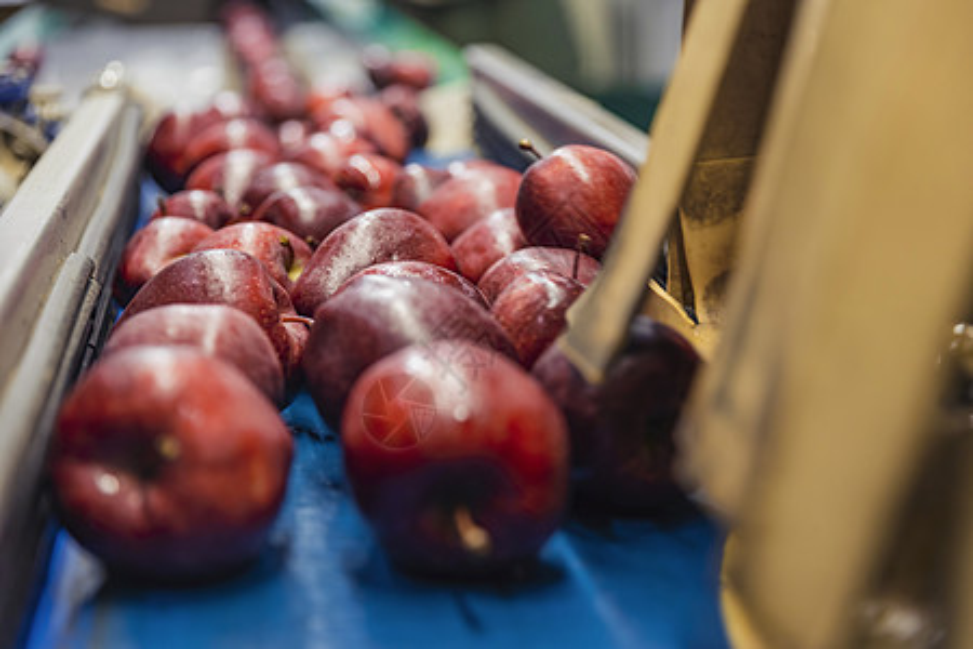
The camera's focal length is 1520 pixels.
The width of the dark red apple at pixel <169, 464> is 3 in.
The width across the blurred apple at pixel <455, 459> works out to 3 in.
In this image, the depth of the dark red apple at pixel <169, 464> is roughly 19 in.
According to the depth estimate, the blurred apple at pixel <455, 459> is 18 in from the camera.
